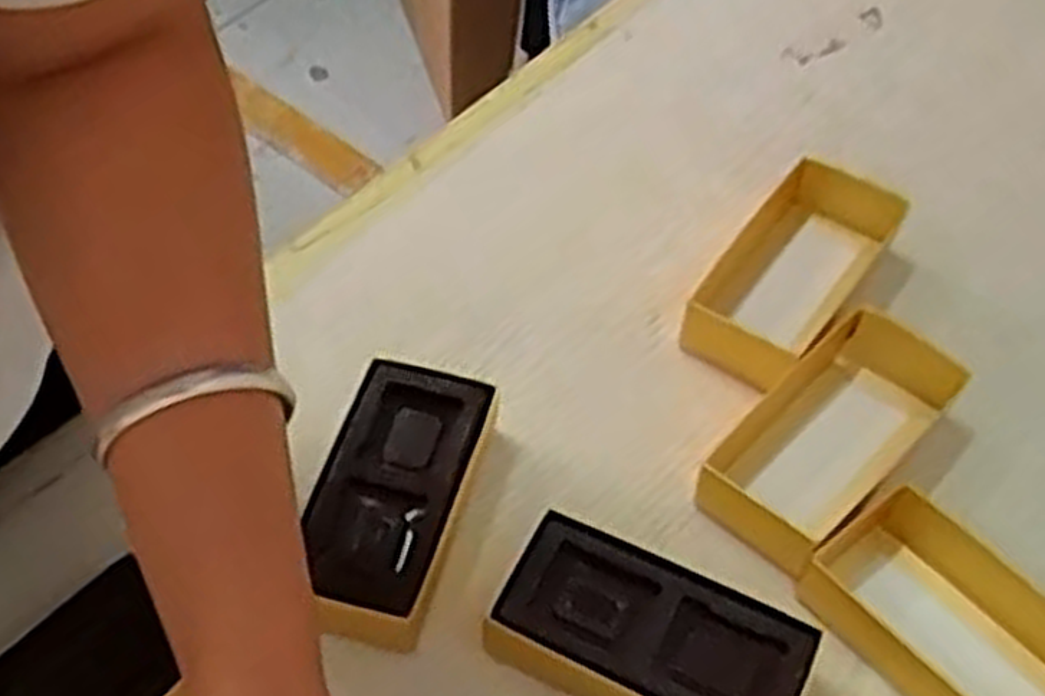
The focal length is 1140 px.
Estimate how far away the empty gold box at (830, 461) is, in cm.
48.0
